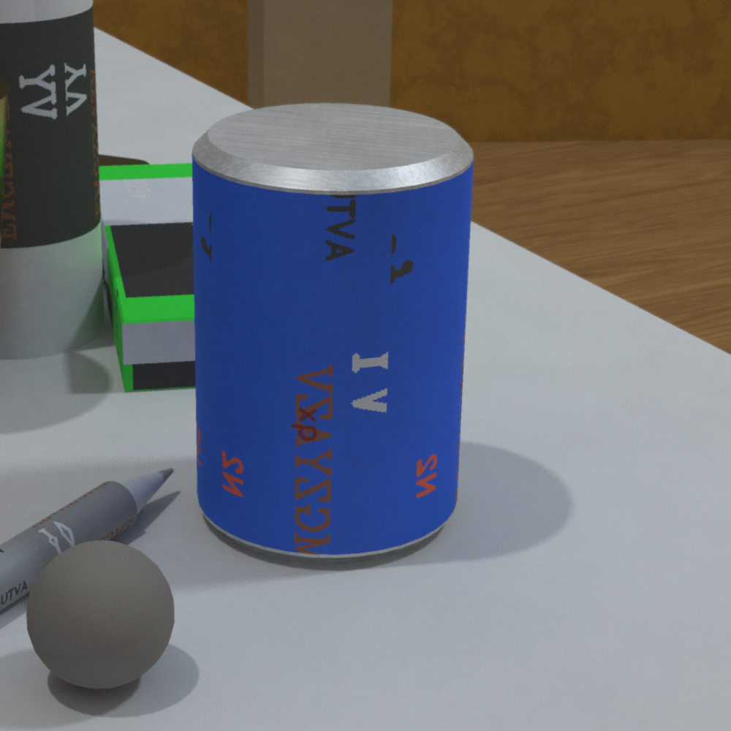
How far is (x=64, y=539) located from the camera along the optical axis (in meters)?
0.462

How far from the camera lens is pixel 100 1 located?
3661 millimetres

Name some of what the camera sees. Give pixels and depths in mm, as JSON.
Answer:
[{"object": "ball", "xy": [100, 615], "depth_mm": 399}]

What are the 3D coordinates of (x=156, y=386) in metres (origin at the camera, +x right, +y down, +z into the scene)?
(-0.069, 0.007, 0.579)

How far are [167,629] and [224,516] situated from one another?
0.237 ft

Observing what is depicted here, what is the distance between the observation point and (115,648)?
401 mm

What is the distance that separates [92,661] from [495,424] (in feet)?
0.648

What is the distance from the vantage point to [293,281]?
0.442m

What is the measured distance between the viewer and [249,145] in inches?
17.80

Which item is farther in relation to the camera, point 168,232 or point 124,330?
point 168,232

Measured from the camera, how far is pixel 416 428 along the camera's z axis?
0.465 metres

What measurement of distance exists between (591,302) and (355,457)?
229 mm

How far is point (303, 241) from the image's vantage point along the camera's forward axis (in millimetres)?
437

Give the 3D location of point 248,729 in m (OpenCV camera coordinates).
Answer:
(-0.027, 0.083, 0.404)

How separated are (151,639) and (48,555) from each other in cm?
6.2

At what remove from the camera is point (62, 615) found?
0.400 m

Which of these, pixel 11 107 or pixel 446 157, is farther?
pixel 11 107

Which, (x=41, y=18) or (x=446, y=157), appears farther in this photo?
(x=41, y=18)
